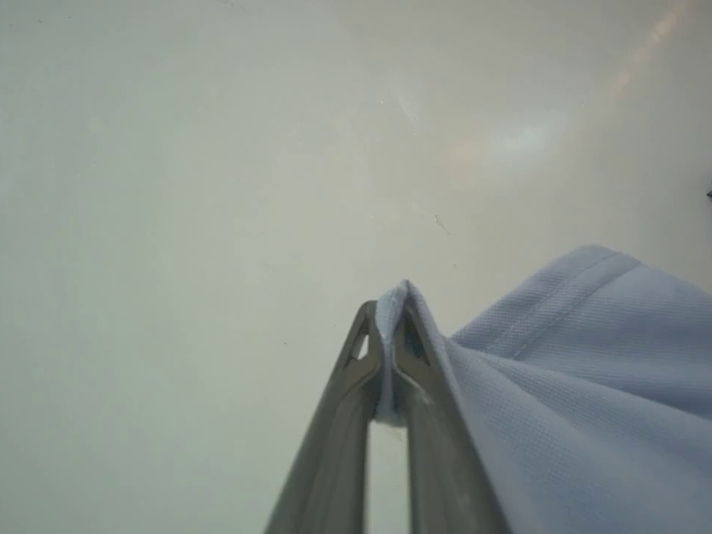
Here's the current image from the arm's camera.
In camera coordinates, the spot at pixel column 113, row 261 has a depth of 23.5 inches.
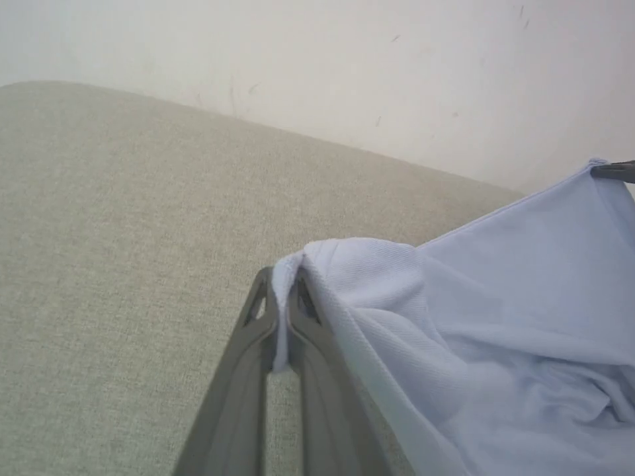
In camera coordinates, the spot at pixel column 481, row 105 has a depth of 22.9 inches.
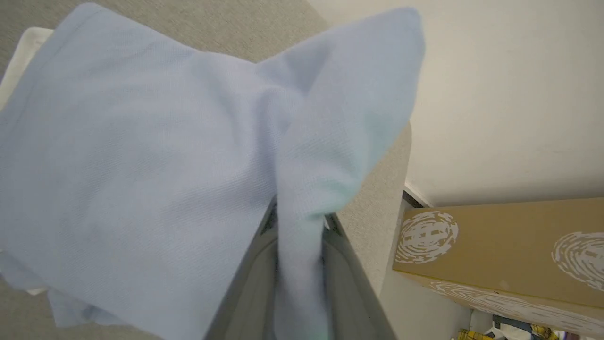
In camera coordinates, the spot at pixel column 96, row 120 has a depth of 4.8 inches.
